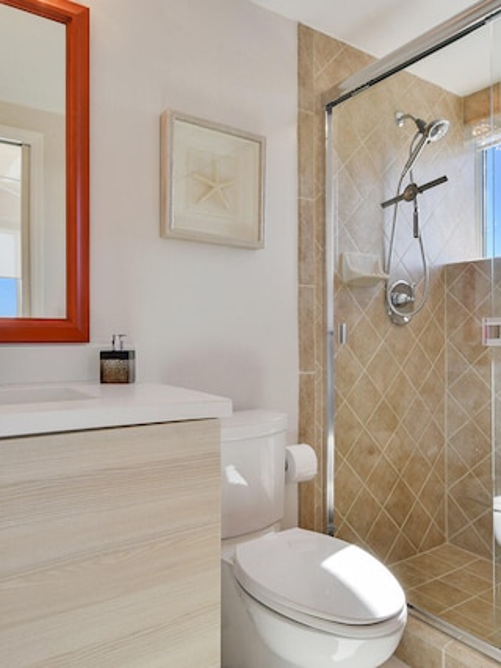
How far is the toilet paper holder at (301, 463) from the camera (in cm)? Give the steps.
Opposite edges: (300, 443), (300, 483)
Actual size ≈ 12.6 cm
Size in pixels = 483 - 443 = 40 px
Focal length ≈ 480 px
Distance from the camera = focal length * actual size / size in pixels = 480 * 12.6 / 40 = 151.2 cm
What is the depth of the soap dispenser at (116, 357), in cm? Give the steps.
Opposite edges: (117, 334), (117, 383)
Actual size ≈ 13.6 cm
Size in pixels = 383 - 334 = 49 px
Distance from the camera = focal length * actual size / size in pixels = 480 * 13.6 / 49 = 133.2 cm
